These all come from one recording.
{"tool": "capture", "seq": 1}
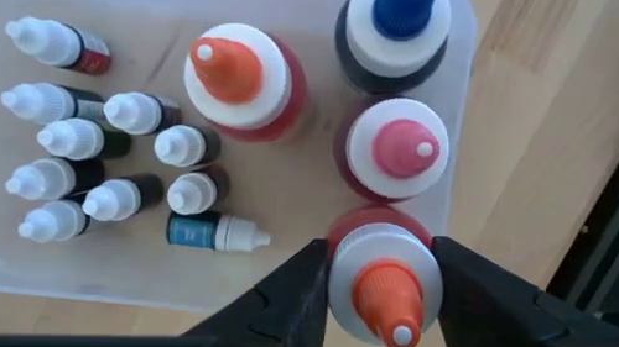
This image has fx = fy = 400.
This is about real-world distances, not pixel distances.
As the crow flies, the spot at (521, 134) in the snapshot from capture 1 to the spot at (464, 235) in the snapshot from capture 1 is 2.4 inches.
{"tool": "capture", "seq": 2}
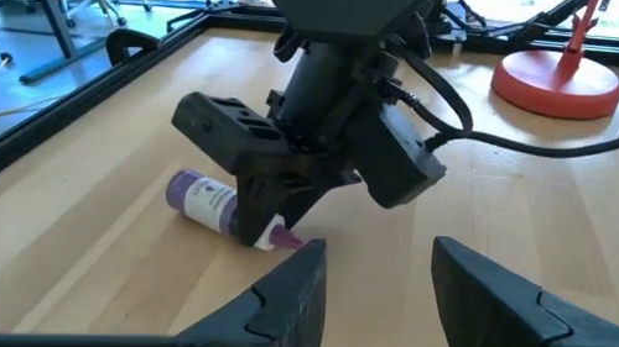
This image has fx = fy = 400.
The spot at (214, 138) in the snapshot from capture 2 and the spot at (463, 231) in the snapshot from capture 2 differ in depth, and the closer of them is the spot at (214, 138) in the snapshot from capture 2.
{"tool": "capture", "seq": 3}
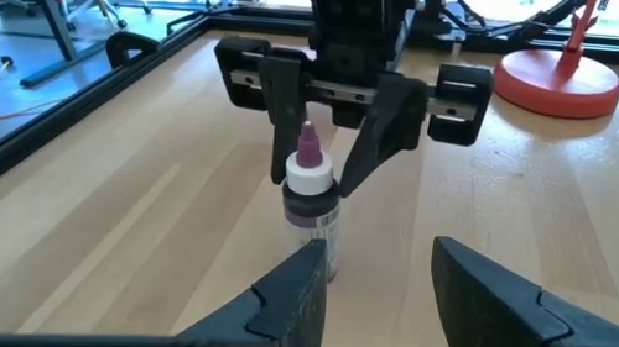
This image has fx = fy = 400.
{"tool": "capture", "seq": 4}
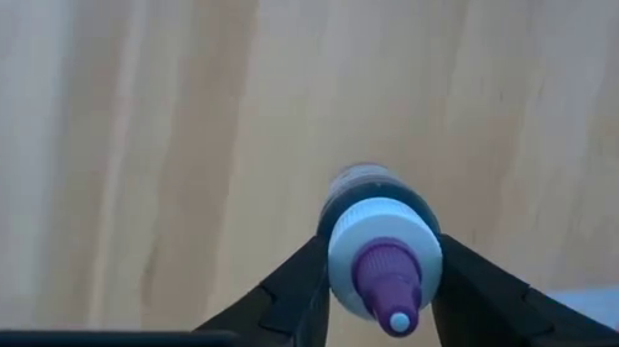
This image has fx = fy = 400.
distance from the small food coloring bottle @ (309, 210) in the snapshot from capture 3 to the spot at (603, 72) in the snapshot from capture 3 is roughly 18.6 inches
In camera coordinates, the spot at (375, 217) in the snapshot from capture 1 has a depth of 4.2 inches.
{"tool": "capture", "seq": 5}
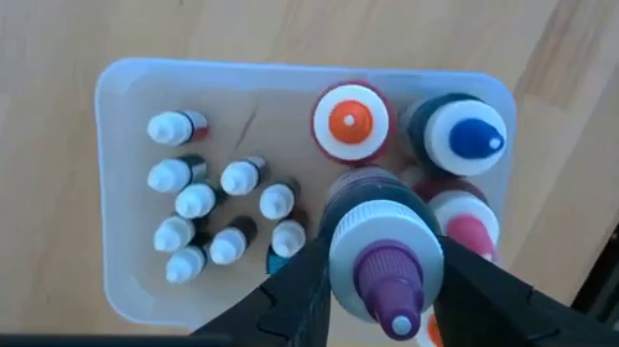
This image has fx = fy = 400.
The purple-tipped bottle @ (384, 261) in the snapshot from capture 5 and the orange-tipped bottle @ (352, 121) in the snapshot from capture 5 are 2.4 inches apart.
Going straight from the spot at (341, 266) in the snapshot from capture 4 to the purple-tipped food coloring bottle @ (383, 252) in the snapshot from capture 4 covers 0.4 inches.
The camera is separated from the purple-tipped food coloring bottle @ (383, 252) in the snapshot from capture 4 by 3.5 inches.
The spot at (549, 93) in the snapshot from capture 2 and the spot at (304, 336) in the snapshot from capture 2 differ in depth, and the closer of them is the spot at (304, 336) in the snapshot from capture 2.
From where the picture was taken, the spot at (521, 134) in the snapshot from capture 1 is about 8.0 inches away.
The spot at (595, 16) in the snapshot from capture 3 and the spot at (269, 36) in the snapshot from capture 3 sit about 18.5 inches from each other.
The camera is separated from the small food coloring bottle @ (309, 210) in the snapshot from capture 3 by 8.9 inches.
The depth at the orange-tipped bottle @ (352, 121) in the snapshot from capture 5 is 5.3 inches.
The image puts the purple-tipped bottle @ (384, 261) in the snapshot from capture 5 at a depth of 3.4 inches.
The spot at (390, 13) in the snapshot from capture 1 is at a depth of 3.8 inches.
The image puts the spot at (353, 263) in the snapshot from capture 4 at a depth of 3.6 inches.
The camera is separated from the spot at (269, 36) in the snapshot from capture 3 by 27.1 inches.
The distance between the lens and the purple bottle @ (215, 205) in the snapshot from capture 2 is 11.7 inches.
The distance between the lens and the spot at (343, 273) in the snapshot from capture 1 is 3.6 inches.
